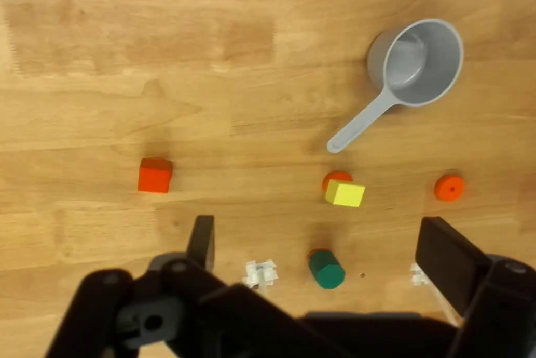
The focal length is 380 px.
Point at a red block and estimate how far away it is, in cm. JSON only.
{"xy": [155, 170], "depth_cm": 40.7}
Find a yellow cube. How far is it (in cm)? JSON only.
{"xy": [344, 193], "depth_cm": 45.7}
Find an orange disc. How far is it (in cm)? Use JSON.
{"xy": [448, 190], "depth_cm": 51.2}
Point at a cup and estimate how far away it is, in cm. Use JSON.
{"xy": [416, 51], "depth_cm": 43.8}
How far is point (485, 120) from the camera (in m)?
0.49
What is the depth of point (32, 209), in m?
0.45
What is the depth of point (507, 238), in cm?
57.3
